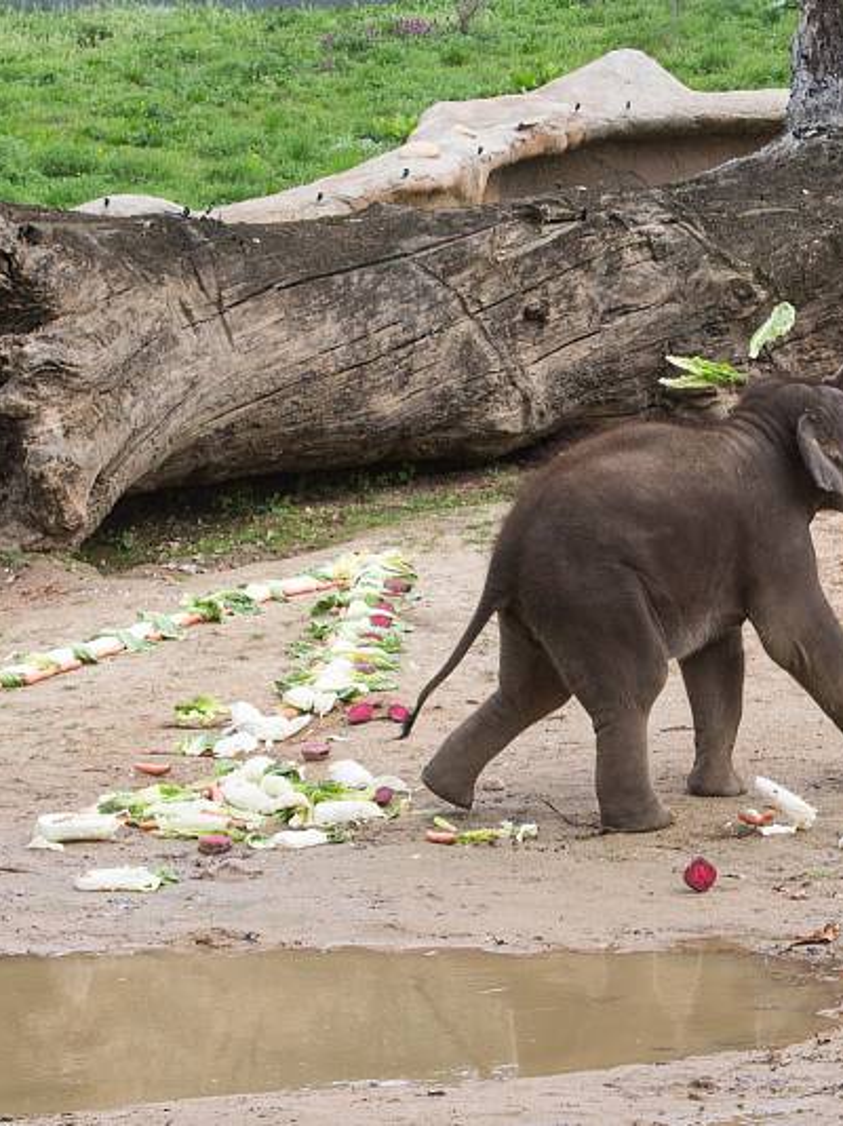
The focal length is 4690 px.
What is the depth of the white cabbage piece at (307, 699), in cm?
1931.2
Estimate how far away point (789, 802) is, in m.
15.84
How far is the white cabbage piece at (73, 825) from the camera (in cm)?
1560.2
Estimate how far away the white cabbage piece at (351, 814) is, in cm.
1623.4
